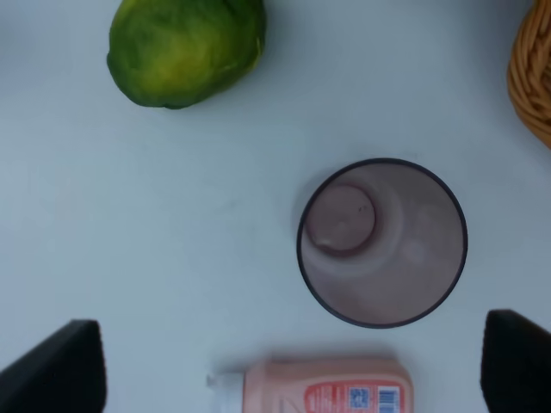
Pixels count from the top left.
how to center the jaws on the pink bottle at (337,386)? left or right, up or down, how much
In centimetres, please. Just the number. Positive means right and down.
3, 13
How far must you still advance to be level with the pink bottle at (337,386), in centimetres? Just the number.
13
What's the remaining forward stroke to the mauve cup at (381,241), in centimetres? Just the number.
17
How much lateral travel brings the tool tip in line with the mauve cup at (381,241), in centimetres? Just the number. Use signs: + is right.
6
